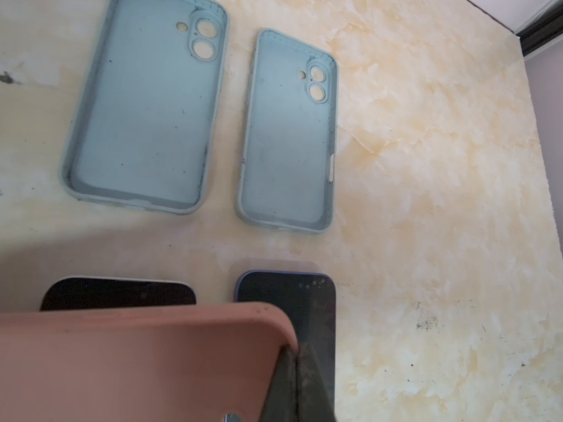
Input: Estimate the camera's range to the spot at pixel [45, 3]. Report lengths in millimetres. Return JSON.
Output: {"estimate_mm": 167}
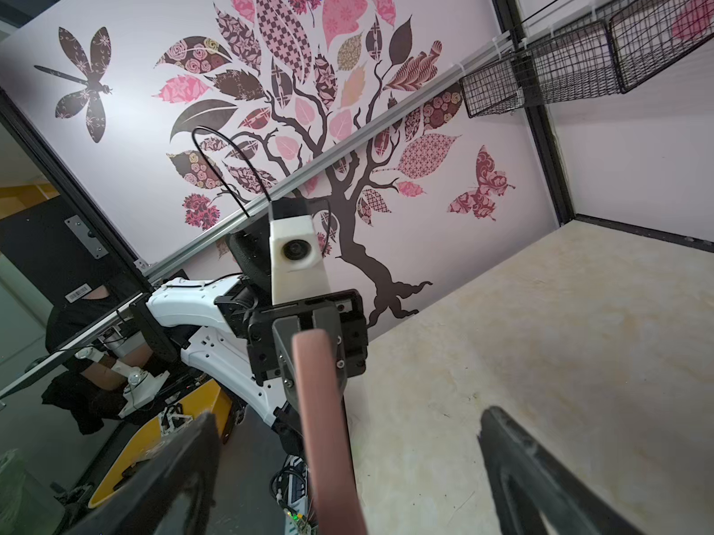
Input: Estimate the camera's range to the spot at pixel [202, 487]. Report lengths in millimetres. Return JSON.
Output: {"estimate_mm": 86}
